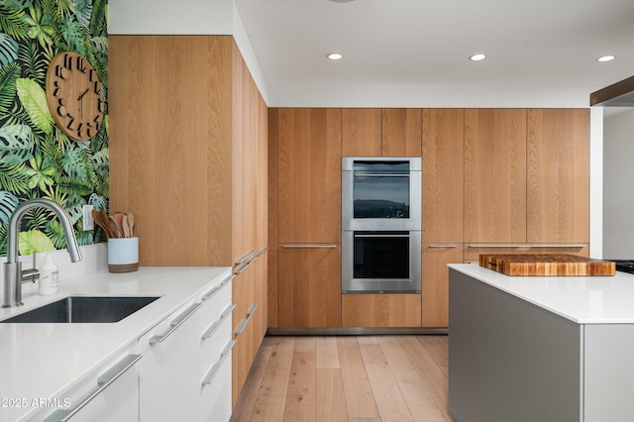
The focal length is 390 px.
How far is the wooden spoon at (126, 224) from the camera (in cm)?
199.9
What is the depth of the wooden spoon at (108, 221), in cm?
195.3
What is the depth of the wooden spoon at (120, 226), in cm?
200.2
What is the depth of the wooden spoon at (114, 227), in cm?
196.1
